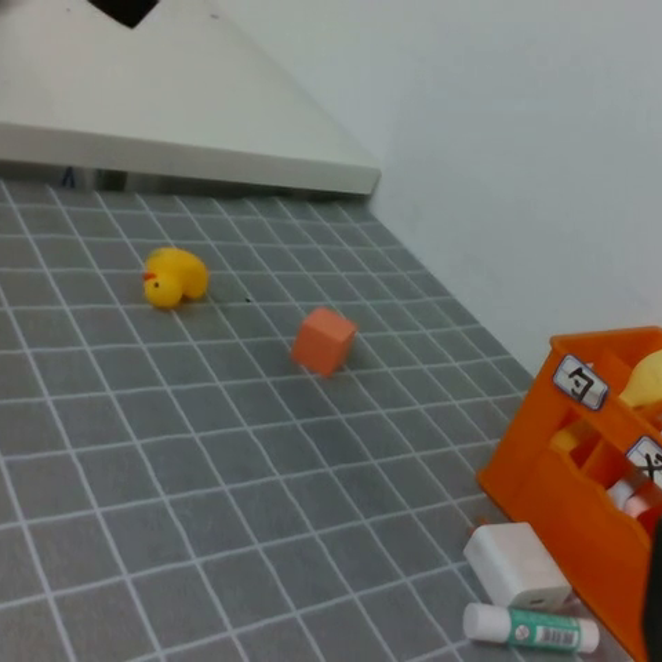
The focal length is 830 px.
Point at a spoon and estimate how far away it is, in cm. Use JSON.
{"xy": [659, 378], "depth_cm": 57.3}
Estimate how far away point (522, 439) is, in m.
0.572
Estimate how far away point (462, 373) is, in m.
0.711
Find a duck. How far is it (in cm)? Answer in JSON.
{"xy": [178, 275], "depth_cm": 64.6}
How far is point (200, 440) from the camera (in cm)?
53.0
